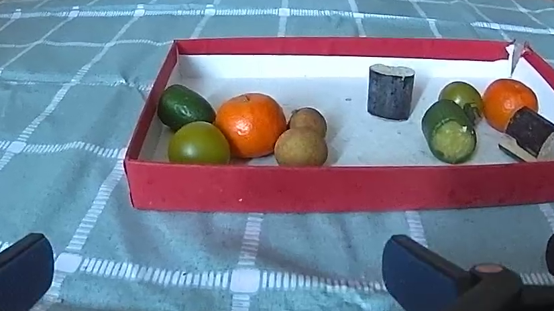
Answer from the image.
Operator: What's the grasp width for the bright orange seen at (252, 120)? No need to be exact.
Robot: 0.04 meters
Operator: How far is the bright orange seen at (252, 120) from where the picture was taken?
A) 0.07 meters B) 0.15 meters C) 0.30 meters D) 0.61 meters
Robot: C
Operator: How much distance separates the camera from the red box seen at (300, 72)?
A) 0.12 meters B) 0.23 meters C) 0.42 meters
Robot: C
